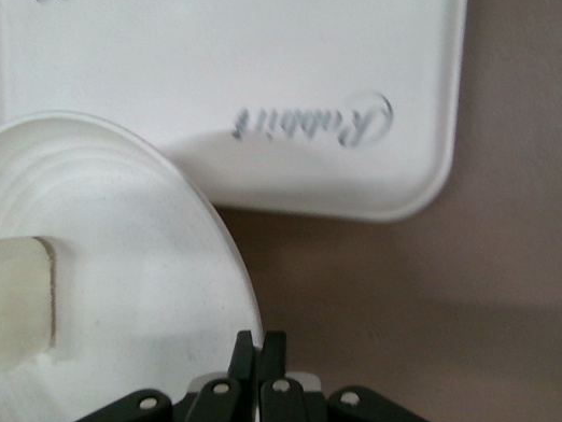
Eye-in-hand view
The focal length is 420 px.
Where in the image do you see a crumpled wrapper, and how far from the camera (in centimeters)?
can't see any crumpled wrapper
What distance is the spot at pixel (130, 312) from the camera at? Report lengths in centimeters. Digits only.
18.9
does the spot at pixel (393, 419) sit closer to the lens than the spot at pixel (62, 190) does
yes
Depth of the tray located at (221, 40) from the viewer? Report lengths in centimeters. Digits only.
22.6
